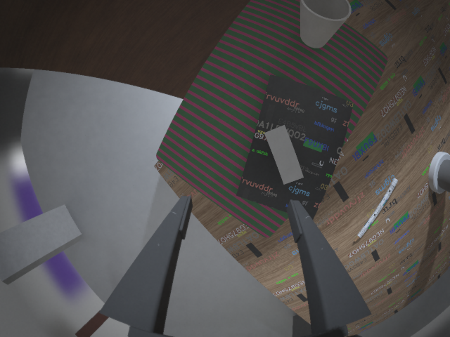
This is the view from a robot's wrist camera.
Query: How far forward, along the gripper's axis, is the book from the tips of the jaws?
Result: 14 centimeters
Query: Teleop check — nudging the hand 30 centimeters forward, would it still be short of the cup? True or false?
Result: false
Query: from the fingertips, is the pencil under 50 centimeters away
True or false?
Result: true
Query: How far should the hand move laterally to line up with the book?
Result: right by 11 centimeters
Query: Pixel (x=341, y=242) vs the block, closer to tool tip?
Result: the block
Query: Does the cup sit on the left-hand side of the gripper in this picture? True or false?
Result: false
